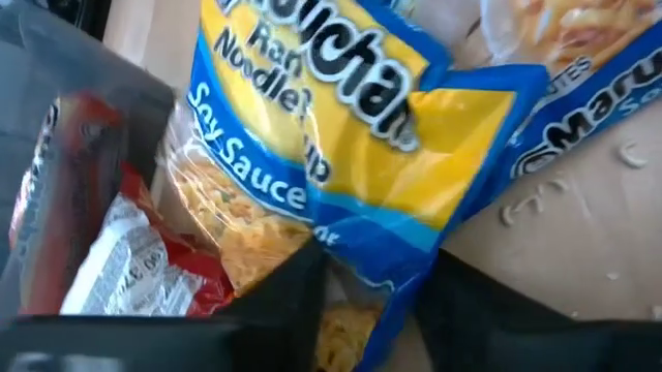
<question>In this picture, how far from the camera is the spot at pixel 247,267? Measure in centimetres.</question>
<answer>10.3 cm</answer>
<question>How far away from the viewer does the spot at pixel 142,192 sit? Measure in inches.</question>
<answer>6.6 in</answer>
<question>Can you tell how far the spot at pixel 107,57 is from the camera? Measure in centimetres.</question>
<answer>18.3 cm</answer>
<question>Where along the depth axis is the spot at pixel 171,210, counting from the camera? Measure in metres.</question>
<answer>0.191 m</answer>
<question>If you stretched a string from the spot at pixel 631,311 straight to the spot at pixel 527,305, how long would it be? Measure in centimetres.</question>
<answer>4.1 cm</answer>
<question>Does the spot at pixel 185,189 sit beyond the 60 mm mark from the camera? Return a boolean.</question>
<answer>True</answer>
